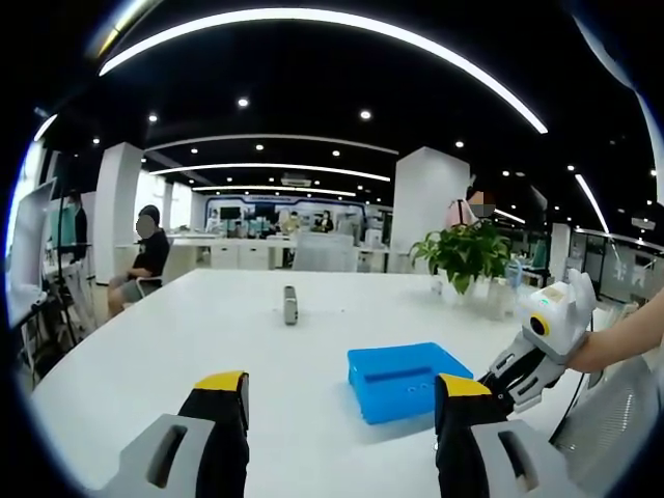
The estimated depth of the spot at (199, 121) from the camera is 7.2 feet.
Comparing how far the spot at (413, 171) and the spot at (335, 300) are from the camera, the nearer is the spot at (335, 300).
Between the spot at (296, 344) and the spot at (227, 153), the greater distance from the camera belongs to the spot at (227, 153).
From the viewpoint of this photo, the spot at (434, 169) is 9.4 feet away.
The spot at (418, 227) sits 9.9 feet from the camera.
